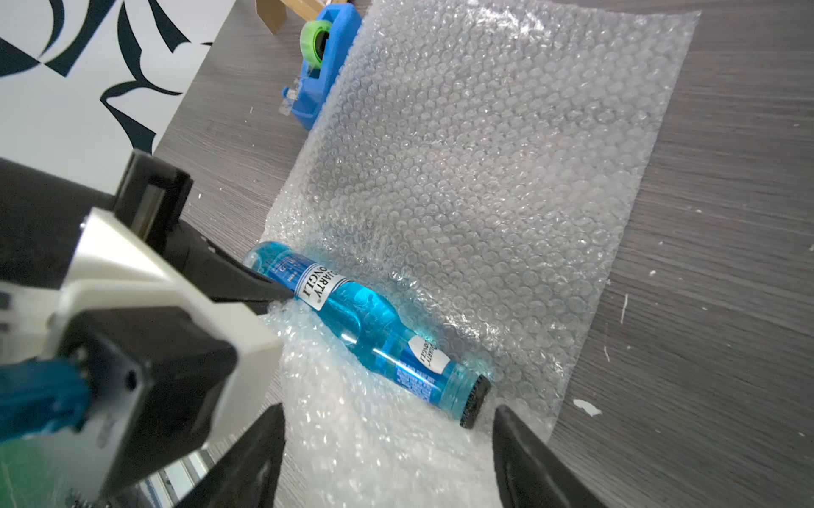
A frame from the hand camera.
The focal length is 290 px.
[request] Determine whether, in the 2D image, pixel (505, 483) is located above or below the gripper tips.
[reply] below
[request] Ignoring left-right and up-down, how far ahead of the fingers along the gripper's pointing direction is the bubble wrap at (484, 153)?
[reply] roughly 17.4 cm
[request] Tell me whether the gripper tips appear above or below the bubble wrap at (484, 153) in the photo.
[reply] below
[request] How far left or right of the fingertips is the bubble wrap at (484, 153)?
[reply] right by 6.9 cm
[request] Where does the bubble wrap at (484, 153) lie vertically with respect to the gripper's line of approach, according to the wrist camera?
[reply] up by 5.4 cm
